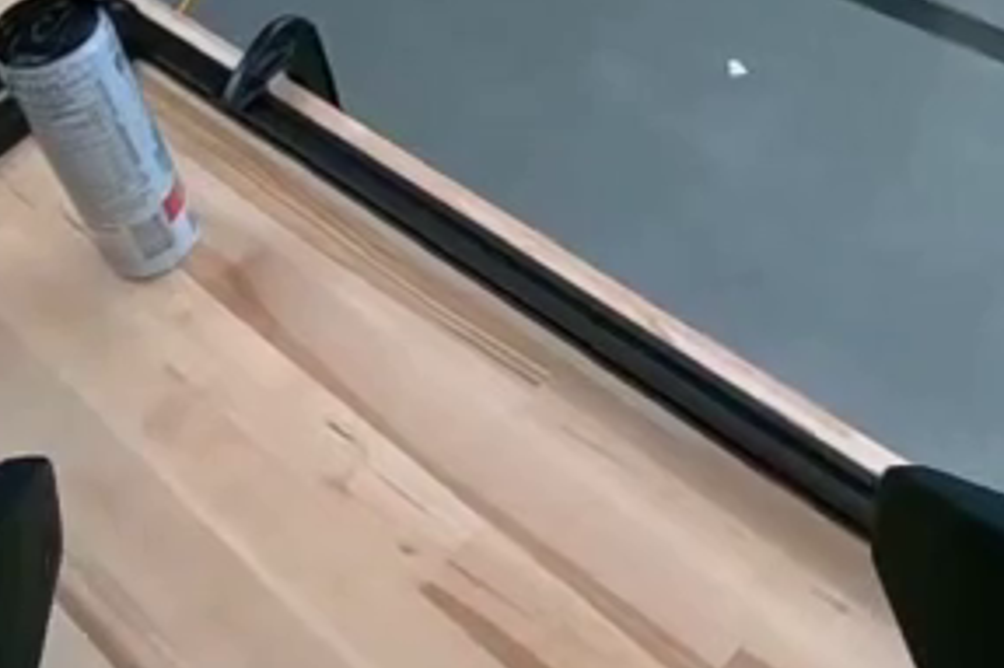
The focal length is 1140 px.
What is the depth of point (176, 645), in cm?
49.7
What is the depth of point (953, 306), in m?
1.554
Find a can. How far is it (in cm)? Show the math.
Position in the image: (54, 43)
Endpoints: (49, 158), (146, 109)
Size in the image = √((146 - 49)² + (158 - 109)²) = 109 px
Physical size ≈ 5.4 cm
Depth = focal length × physical size / size in the image = 1140 × 5.4 / 109 = 56.5 cm
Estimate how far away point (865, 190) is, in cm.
170.5
